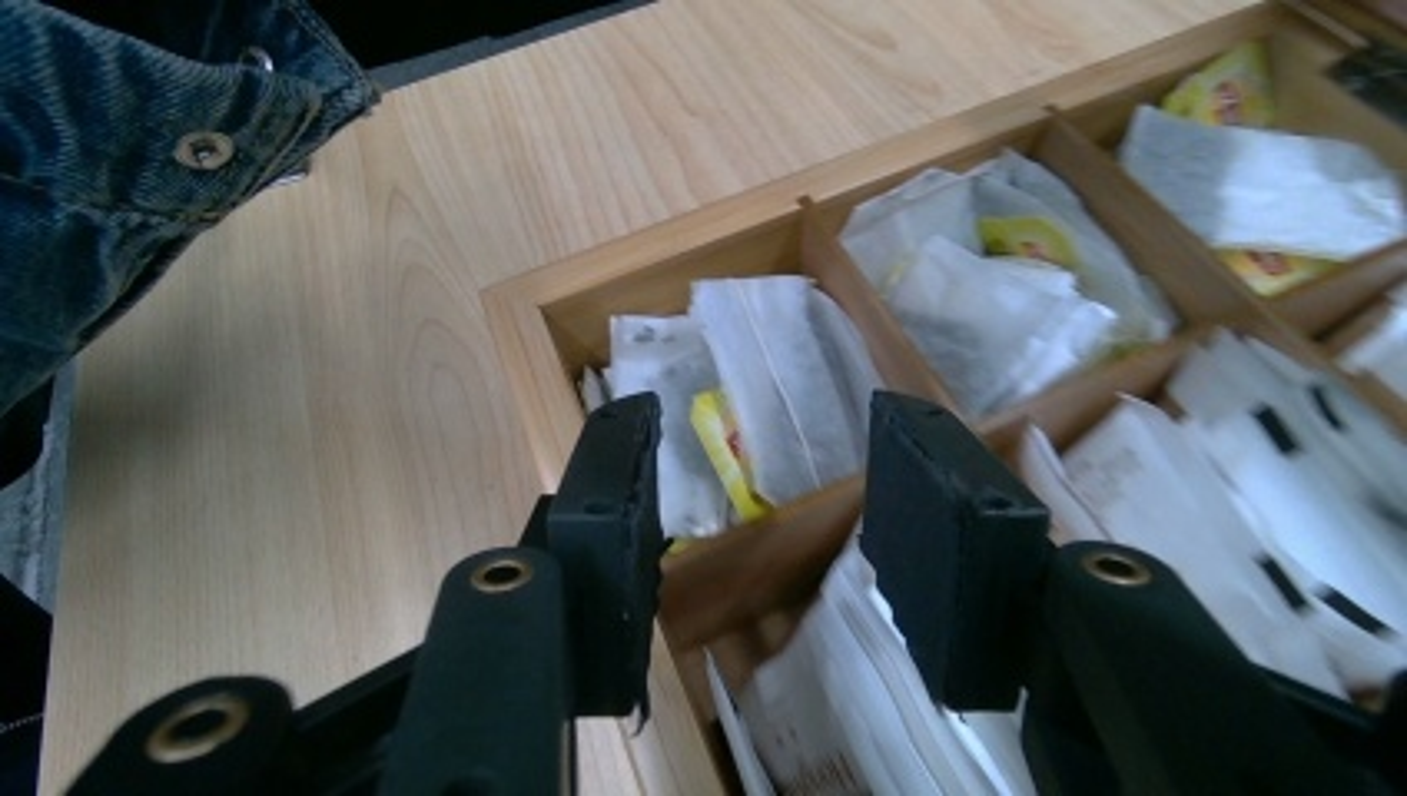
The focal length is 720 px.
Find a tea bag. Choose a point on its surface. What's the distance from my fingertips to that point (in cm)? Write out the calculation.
Where the fingertips would meet: at (759, 453), depth ≈ 11.2 cm
Tea bag: at (662, 359), depth ≈ 16.8 cm
Ahead = object depth - fingertip depth = 16.8 - 11.2 = 5.6 cm
Right of the fingertips ≈ -1.8 cm
Down from the fingertips ≈ -1.8 cm
Distance = √(ahead² + right² + down²) = √(5.6² + (-1.8)² + (-1.8)²) = 6.2 cm
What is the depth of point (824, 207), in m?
0.17
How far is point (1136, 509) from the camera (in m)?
0.14
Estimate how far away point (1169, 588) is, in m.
0.07
